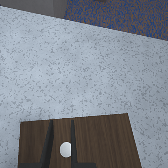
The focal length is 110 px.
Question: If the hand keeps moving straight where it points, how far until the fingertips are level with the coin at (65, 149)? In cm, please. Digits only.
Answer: 6.7

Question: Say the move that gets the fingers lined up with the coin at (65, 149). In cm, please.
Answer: 0.1 to the right and 10.0 down

